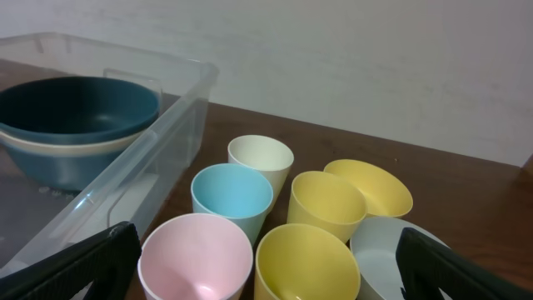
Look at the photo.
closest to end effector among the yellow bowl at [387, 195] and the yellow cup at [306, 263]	yellow cup
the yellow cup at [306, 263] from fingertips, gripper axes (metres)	0.04 to the right, 0.12 down, 0.10 forward
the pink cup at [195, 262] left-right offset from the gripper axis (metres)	0.06 to the left
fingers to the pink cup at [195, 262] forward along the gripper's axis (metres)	0.10
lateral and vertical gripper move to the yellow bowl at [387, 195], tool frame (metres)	0.18 to the right, 0.15 down
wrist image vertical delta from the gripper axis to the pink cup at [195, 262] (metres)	0.12 down
